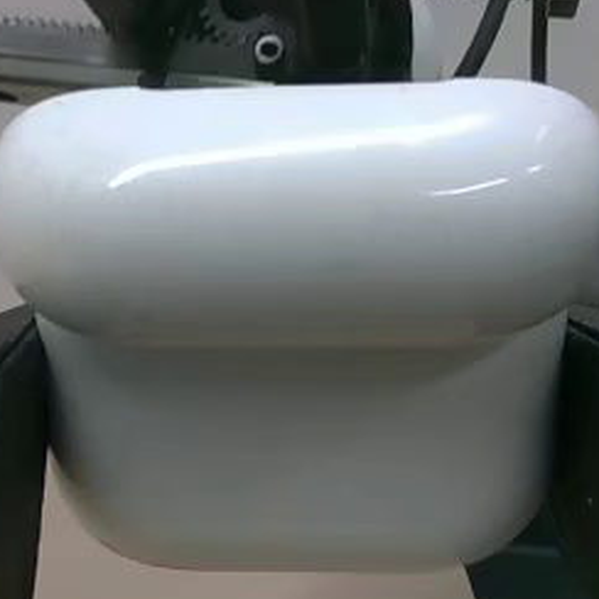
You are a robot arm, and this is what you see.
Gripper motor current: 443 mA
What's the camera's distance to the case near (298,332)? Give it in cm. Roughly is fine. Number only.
8
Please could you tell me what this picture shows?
It shows a close-up of a shiny, rounded white object between dark parts at either side, with toothed mechanical parts behind it.
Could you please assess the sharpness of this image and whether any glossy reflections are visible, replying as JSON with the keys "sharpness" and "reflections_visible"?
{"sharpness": "slightly soft", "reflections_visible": true}
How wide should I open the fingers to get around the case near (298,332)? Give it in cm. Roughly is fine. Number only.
5
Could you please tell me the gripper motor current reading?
It is 443 mA.
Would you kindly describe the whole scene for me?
A smooth, glossy white object with rounded edges fills most of the view, with a wider upper part above a narrower lower part. Dark parts flank it on the left and right, and behind it at the top there are dark mechanical parts with gear teeth and a toothed rail. The background is a plain, pale surface.
